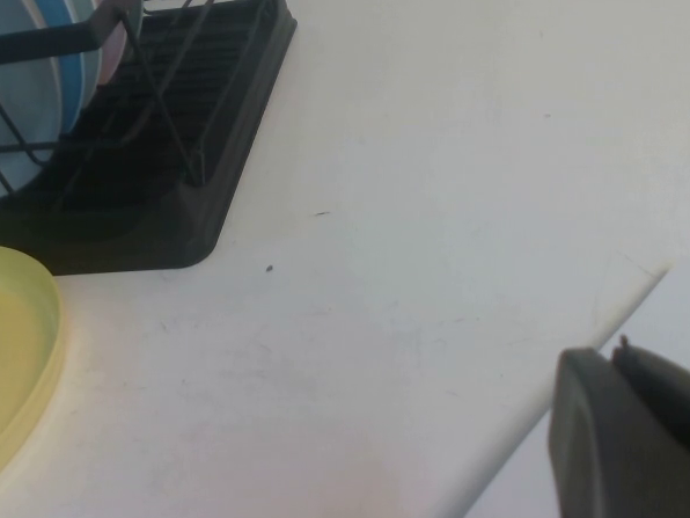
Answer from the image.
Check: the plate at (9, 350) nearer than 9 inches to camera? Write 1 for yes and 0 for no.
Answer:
0
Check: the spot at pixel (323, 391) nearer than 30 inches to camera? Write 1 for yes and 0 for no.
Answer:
1
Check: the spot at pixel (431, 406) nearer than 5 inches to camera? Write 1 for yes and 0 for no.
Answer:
0
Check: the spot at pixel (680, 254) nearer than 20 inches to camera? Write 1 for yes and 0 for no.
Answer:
1
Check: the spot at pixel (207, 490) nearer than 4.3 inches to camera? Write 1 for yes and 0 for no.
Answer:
0
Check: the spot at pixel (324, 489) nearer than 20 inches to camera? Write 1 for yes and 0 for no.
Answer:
1
